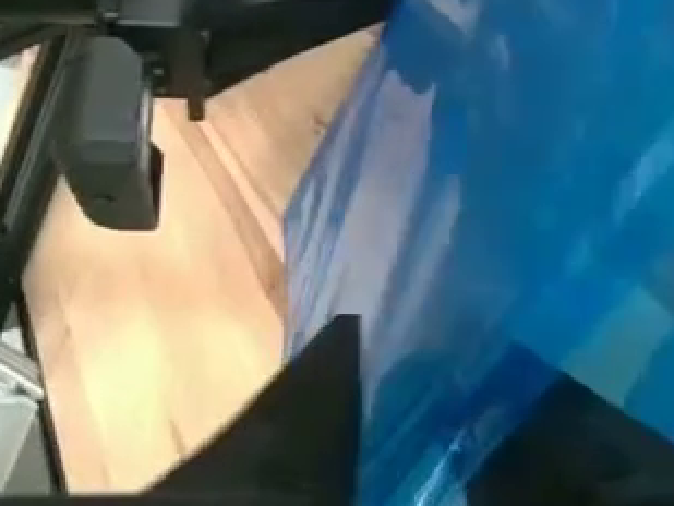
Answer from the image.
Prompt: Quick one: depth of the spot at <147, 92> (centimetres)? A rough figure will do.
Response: The spot at <147, 92> sits about 17 cm away.

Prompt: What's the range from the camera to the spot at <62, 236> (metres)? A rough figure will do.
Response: It's roughly 0.47 m from the lens.

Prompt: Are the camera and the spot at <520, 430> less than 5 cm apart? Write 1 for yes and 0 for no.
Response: 0

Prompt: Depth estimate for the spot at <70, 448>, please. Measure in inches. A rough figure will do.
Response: It's roughly 16 in from the lens.

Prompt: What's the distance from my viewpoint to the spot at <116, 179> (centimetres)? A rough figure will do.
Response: Depth: 17 cm.

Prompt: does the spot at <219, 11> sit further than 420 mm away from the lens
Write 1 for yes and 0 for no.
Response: 0

